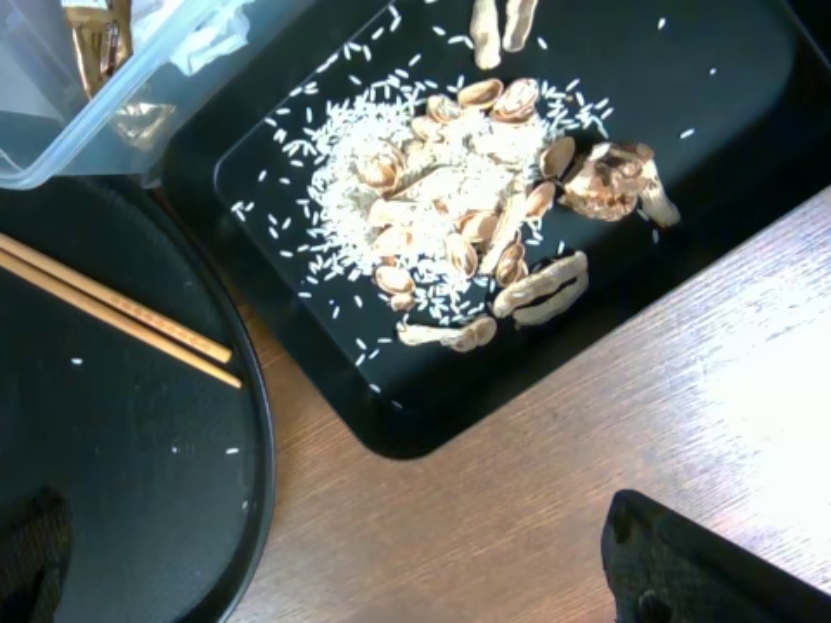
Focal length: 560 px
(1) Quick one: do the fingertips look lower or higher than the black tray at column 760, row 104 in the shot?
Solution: Lower.
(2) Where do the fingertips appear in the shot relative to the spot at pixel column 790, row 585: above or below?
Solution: Above.
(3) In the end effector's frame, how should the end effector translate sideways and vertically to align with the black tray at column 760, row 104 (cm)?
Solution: Right 18.7 cm / up 5.2 cm.
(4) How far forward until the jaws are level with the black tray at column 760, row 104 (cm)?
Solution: Roughly 19.0 cm.
